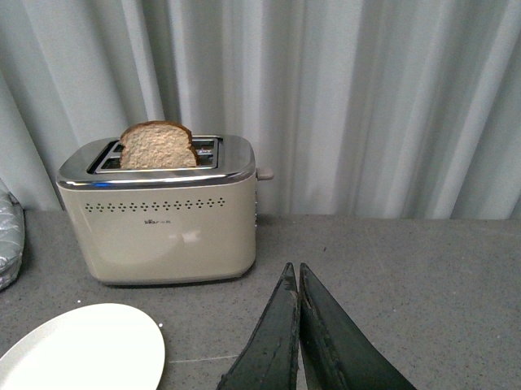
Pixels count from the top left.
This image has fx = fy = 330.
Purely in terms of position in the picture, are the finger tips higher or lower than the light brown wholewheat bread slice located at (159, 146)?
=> lower
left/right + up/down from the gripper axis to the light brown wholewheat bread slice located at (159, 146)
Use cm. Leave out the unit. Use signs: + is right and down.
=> (-14.1, 8.1)
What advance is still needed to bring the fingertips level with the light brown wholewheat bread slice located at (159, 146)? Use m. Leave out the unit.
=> 0.319
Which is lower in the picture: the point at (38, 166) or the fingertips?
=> the fingertips
